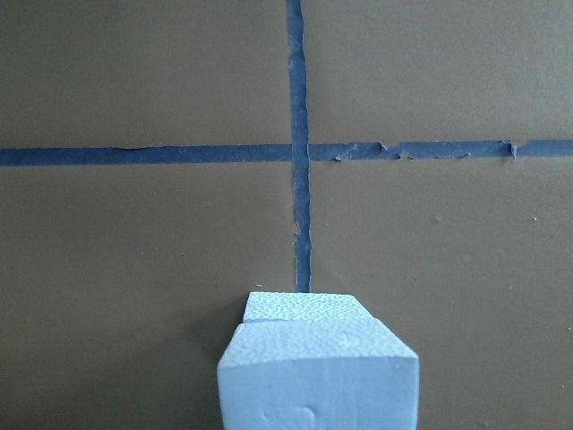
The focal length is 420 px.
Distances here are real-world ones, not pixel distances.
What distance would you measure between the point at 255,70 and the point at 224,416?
0.595 ft

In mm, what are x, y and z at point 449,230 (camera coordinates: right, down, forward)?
(96, 8, 246)

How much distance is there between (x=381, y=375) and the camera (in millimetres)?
136

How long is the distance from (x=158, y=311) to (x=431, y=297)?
16.0 centimetres

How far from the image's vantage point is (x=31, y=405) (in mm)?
236

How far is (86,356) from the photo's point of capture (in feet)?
0.778

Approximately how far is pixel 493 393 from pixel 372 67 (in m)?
0.207

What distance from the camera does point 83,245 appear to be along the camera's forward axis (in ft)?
0.774

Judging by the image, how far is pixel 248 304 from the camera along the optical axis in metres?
0.214

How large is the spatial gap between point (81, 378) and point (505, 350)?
9.79 inches

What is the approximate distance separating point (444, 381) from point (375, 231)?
99 millimetres

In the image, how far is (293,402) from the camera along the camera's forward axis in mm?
134

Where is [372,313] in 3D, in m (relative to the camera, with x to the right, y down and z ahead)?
(0.050, 0.056, 0.245)

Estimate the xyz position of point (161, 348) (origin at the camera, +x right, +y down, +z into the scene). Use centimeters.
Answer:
(-7.2, 7.5, 23.9)

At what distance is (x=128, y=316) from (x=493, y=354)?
0.709 ft

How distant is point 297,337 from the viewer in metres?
0.151

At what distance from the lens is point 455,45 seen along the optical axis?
244mm

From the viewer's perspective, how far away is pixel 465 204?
24.6 cm
